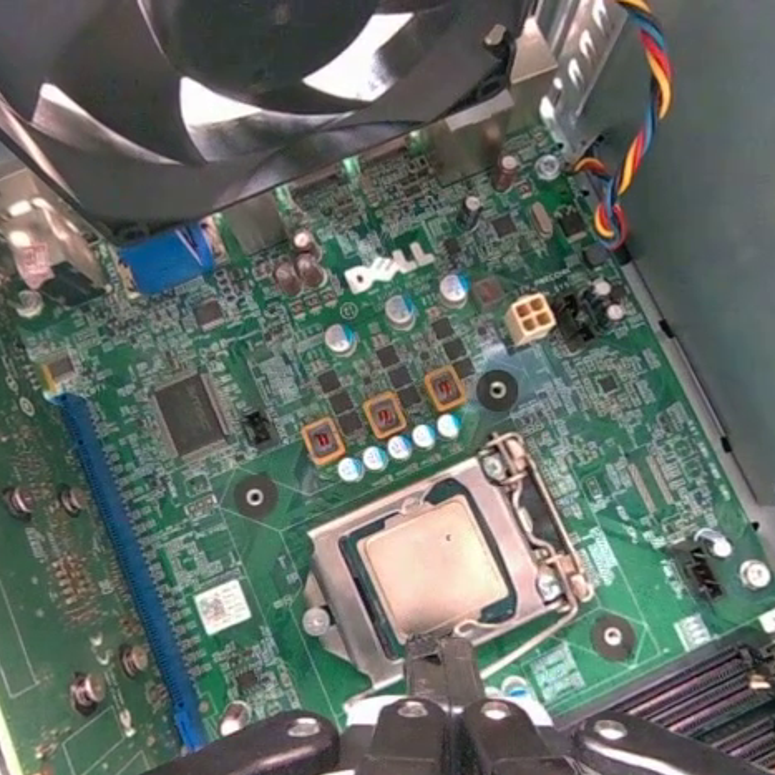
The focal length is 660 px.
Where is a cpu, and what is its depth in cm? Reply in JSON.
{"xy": [433, 570], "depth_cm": 17.7}
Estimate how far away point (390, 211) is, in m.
0.199
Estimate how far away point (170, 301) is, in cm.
19.4
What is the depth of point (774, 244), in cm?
14.5
